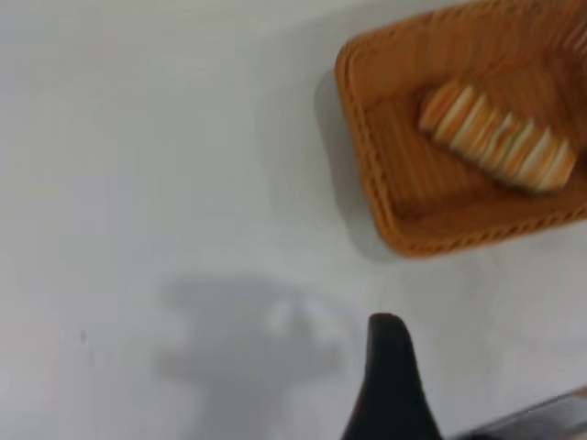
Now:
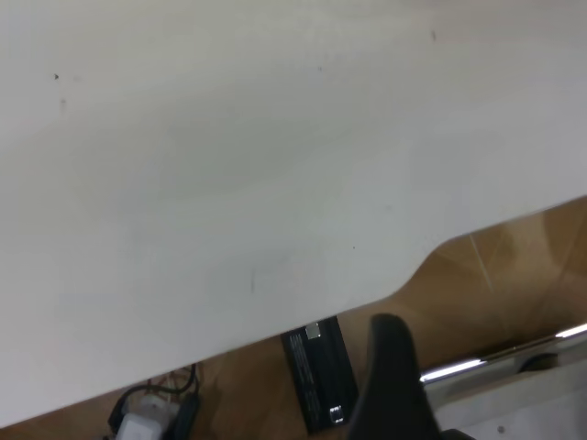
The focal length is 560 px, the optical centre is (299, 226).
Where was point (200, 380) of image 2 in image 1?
out of view
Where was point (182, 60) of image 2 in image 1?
[180, 323]
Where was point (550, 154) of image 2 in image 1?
[465, 392]
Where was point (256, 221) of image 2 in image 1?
out of view
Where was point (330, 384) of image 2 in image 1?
out of view
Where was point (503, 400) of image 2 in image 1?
out of view
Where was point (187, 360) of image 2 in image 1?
out of view
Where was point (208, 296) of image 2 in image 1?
out of view
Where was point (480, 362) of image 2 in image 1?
out of view
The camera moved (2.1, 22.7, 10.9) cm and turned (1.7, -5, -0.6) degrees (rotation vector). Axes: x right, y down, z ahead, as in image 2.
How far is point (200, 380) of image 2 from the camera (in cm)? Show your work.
Match in image 1: out of view, so can't triangulate
Depth ≈ 105.2 cm
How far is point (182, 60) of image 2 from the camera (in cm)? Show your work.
Match in image 1: (180, 323)
Lens distortion: small
Corrected for the turn = (180, 323) rotated by (-1.7, 5, 0.6) degrees = (229, 338)
Parallax in y = 338 - 60 = 278 px
Pixels from centre = 338 - 226 = 112 px
Depth = (focal length · move down - pixels from centre · move ahead) / parallax = (560 · 22.7 - 112 · 10.9) / 278 = (12712 - 1220.8) / 278 = 11491.2 / 278 = 41.3 cm
